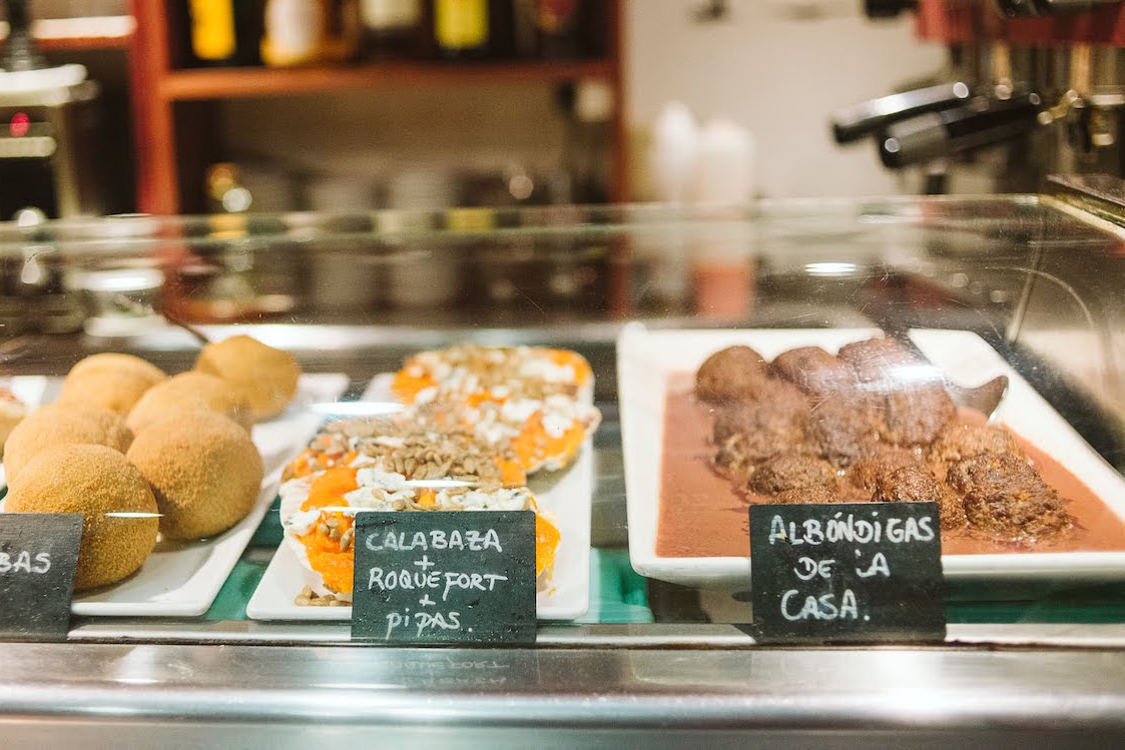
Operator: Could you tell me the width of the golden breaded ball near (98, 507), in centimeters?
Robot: 6.2 centimetres
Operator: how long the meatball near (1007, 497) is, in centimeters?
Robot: 5.5 centimetres
